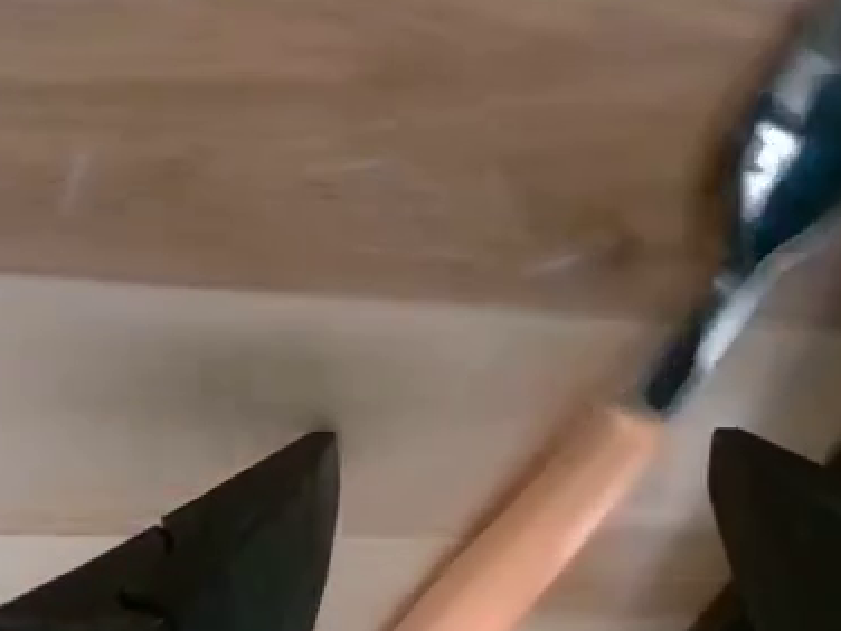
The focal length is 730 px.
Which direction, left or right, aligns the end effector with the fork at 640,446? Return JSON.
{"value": "right"}
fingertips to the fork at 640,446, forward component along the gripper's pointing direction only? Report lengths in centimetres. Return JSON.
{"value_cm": 0.8}
